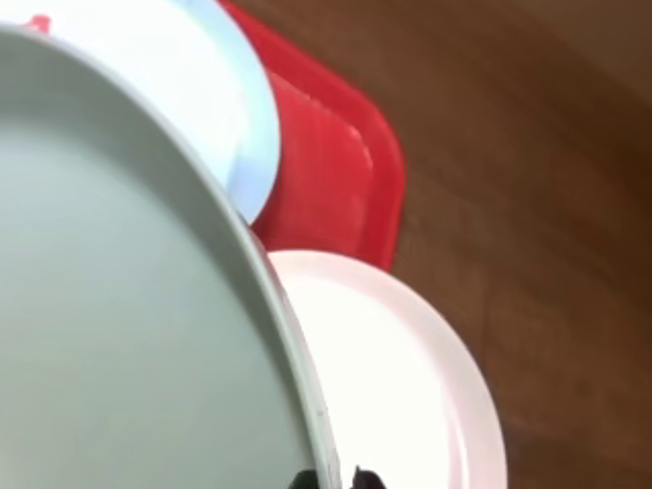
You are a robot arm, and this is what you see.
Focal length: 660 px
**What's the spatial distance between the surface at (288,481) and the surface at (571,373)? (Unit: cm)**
39.0 centimeters

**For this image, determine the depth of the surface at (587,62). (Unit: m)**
0.636 meters

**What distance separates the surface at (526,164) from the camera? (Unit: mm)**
513 millimeters

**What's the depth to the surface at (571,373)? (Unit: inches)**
17.7 inches

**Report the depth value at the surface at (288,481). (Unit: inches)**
4.1 inches

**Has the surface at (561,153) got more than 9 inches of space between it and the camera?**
Yes

